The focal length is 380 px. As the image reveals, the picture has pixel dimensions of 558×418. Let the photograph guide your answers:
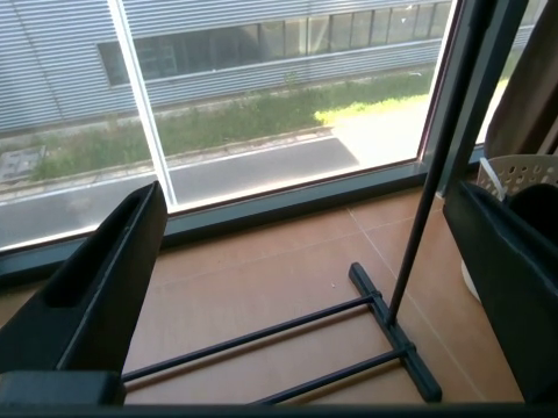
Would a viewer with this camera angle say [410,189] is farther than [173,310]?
Yes

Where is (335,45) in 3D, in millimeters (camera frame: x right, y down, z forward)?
(120, -346, 802)

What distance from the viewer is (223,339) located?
1.984 feet

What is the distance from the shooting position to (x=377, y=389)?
55.0 centimetres

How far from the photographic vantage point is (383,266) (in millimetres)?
706

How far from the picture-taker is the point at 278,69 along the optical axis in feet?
2.487

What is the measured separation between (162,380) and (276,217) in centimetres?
37.3

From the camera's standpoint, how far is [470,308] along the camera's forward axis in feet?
2.122

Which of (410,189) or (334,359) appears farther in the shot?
(410,189)

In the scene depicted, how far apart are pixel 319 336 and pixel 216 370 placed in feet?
0.550

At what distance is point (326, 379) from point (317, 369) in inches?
1.16

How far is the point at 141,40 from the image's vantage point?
2.187 ft

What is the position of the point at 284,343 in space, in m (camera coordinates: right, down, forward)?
(0.009, 0.214, 0.601)

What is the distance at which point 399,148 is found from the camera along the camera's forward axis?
0.982 meters

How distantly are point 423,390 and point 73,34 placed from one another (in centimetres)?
80.1

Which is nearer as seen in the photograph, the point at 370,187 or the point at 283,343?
the point at 283,343

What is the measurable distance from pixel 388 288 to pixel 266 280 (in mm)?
218

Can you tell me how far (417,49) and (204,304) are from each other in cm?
71.5

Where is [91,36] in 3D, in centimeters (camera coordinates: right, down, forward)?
(-32.1, -29.5, 64.7)

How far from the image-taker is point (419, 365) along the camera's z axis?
0.557 meters

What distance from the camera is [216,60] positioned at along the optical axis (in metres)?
0.719
